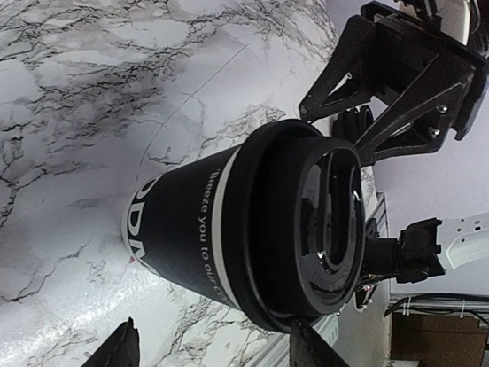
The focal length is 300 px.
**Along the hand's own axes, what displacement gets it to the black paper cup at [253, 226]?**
1.2 centimetres to the right, 3.6 centimetres up, 1.5 centimetres forward.

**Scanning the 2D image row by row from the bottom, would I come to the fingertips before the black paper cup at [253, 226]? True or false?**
True.

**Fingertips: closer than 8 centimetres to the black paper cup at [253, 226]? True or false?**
True.

